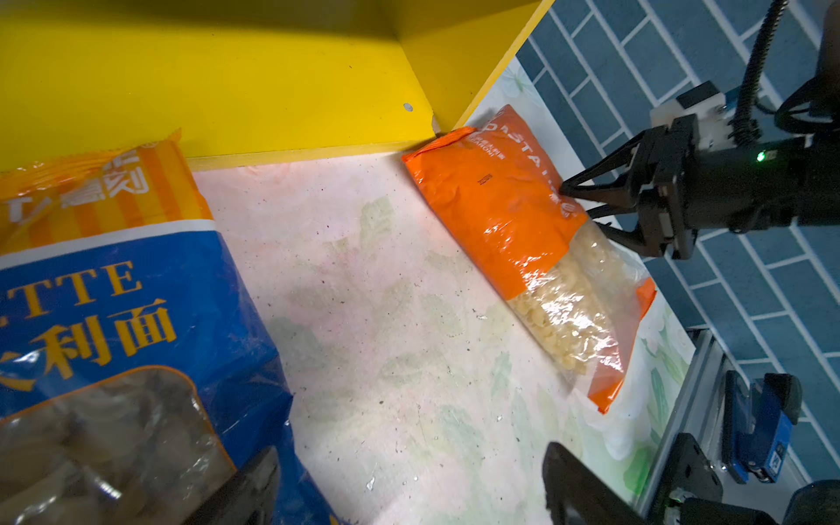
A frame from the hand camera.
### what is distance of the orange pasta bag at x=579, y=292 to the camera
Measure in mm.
270 mm.

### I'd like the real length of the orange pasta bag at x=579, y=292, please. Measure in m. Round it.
0.25 m.

